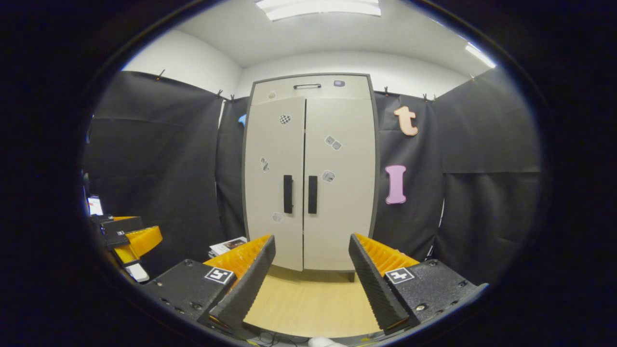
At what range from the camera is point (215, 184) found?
113.7 centimetres

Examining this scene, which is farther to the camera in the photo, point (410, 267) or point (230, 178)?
point (230, 178)

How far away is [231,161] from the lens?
1.14 metres

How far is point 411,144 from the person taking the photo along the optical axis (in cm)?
98.5

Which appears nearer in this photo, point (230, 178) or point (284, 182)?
point (284, 182)

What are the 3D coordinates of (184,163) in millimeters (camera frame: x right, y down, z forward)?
(-907, -115, 846)

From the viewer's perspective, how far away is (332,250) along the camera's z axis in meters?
0.55

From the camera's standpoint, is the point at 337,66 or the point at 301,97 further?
the point at 337,66

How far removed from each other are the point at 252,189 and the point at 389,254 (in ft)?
1.93

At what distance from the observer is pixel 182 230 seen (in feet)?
2.62

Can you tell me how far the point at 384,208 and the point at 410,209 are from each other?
23.4cm

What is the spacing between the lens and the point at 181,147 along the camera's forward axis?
81.2cm

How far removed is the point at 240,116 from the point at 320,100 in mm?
937

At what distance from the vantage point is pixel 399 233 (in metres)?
1.02

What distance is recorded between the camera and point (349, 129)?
52.5 cm

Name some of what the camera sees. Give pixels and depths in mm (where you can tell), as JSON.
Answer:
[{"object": "pale grey shoe cabinet", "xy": [337, 212], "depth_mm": 541}, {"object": "wooden table", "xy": [308, 299]}]

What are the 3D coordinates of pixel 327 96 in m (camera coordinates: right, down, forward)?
(0.073, -0.373, 0.547)

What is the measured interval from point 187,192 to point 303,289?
104.5 centimetres
